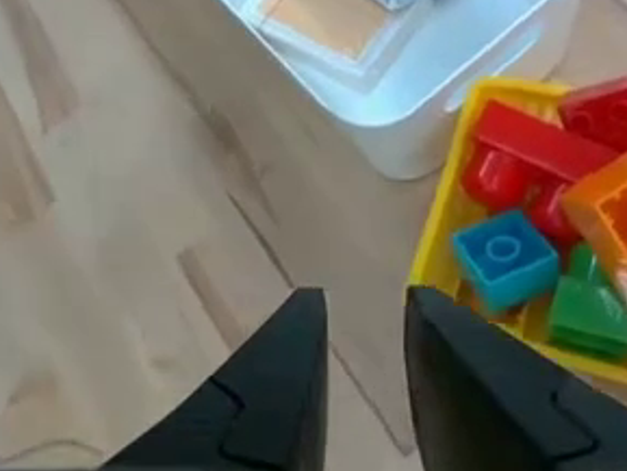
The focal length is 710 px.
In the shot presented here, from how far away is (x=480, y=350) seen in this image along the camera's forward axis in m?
0.08

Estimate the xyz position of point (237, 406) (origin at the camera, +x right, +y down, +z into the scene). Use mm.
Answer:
(-7, 16, 69)

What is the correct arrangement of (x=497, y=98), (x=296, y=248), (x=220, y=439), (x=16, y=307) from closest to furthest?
(x=220, y=439), (x=497, y=98), (x=296, y=248), (x=16, y=307)

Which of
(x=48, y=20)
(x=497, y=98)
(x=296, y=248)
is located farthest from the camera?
(x=48, y=20)

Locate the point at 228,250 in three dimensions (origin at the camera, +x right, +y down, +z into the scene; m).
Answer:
(-0.046, 0.008, 0.382)

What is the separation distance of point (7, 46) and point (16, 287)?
0.18 meters

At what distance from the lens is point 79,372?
15.04 inches

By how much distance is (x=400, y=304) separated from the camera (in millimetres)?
347

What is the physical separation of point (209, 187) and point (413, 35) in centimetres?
14.1

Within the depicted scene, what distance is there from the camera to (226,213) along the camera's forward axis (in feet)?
1.28

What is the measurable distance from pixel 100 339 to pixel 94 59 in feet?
0.61

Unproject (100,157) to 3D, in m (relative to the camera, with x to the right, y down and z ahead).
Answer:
(-0.129, -0.048, 0.426)

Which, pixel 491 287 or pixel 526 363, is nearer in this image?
pixel 526 363

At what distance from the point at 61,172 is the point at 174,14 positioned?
0.404 ft

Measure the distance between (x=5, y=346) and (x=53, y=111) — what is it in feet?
0.49

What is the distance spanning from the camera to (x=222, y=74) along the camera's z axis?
0.42 meters

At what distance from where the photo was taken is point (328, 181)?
379mm

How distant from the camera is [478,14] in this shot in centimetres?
38.1

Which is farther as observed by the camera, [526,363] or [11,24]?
[11,24]

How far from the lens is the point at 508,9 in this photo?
0.38m

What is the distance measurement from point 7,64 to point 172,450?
476 mm

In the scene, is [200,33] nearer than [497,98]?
No

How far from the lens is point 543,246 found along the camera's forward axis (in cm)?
28.3
